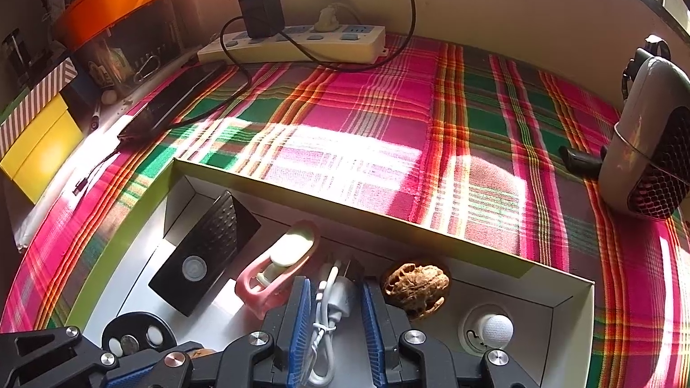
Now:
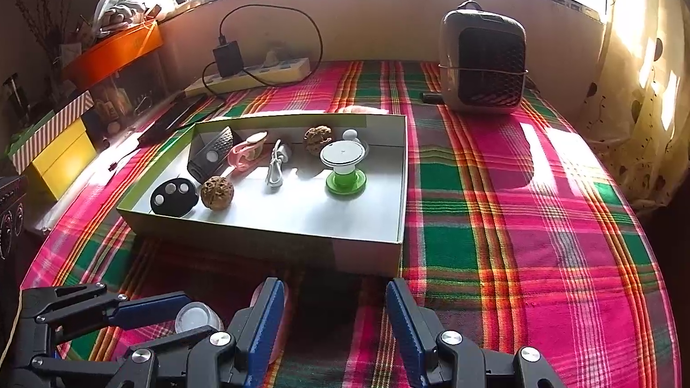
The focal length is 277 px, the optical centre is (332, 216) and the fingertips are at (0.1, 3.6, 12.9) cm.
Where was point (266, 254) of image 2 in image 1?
out of view
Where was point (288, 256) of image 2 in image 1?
out of view
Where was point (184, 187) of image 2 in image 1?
[154, 335]
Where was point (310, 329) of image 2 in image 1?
out of view
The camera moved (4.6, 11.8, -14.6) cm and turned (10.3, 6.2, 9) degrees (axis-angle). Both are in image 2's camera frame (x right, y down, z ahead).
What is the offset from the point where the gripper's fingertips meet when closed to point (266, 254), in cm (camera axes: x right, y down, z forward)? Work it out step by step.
In image 1: out of view, so can't triangulate
Estimated depth ≈ 17.6 cm
Right of the camera = (x - centre x) * depth / focal length = (266 - 332) * 17.6 / 277 = -4.2 cm
Down from the camera = (y - centre y) * depth / focal length = (254 - 216) * 17.6 / 277 = 2.4 cm
Offset = (right, down, depth) - fingertips = (-4.2, 2.4, 17.6) - (0.1, 3.6, 12.9) = (-4.3, -1.2, 4.7) cm
Between the fingers? no
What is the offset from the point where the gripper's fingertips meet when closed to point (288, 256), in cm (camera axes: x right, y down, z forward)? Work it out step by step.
In image 1: out of view, so can't triangulate
Estimated depth ≈ 17.0 cm
Right of the camera = (x - centre x) * depth / focal length = (288 - 332) * 17.0 / 277 = -2.7 cm
Down from the camera = (y - centre y) * depth / focal length = (256 - 216) * 17.0 / 277 = 2.5 cm
Offset = (right, down, depth) - fingertips = (-2.7, 2.5, 17.0) - (0.1, 3.6, 12.9) = (-2.8, -1.1, 4.1) cm
Between the fingers? no
